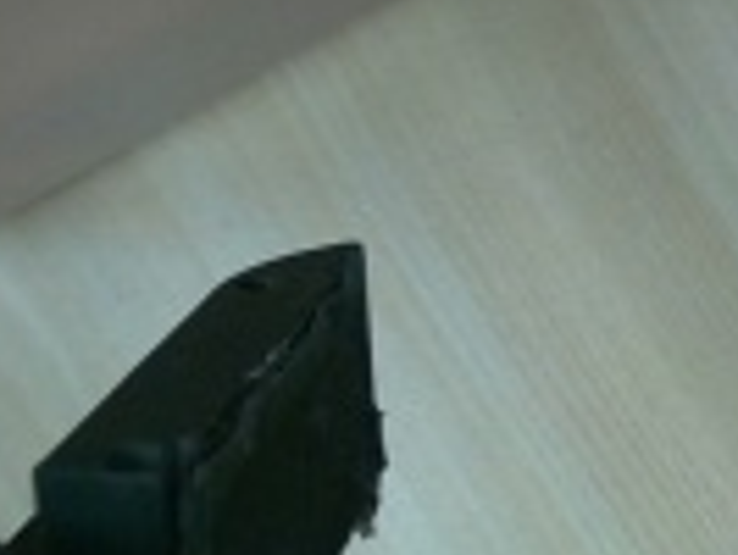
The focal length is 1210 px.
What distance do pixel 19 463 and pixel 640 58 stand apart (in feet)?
0.426

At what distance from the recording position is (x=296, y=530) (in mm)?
86

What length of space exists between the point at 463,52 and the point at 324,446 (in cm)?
13.5

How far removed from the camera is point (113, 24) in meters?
0.141

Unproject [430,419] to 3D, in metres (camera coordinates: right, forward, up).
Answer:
(0.012, 0.219, -0.025)

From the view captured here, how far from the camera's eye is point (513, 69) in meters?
0.212

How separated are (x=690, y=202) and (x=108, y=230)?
0.102 m

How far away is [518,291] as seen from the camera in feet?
0.705

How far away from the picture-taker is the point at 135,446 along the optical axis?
74mm

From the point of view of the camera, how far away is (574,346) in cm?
21.4

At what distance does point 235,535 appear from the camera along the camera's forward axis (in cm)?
7.7

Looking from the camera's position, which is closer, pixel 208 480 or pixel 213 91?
pixel 208 480

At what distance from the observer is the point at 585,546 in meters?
0.216

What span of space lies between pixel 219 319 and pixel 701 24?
0.470ft

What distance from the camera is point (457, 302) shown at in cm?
21.7

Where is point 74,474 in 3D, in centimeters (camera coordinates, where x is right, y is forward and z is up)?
(-1.5, 7.2, -1.1)

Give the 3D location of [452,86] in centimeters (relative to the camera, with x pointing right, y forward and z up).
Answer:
(1.5, 21.4, 3.4)

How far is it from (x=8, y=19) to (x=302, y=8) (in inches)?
2.67
